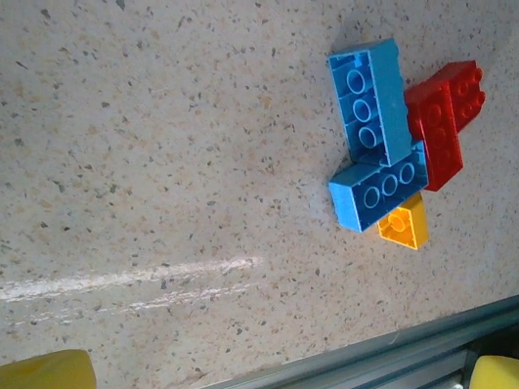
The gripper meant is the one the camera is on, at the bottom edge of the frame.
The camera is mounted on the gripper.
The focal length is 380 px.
Determine the vertical component, in the gripper camera image, of the red lego brick near column 430, row 116's offset from the gripper's pointing line.
=> Up: 31 mm.
In this picture, the red lego brick near column 430, row 116 is left of the gripper or right?
=> Right.
Say how far the tool tip is from the blue lego brick near column 366, row 68.
=> 164 mm.
Question for the scene: gripper goes 85 mm ahead in its facing direction — is the red lego brick near column 430, row 116 still beyond it? Return a boolean.
=> True
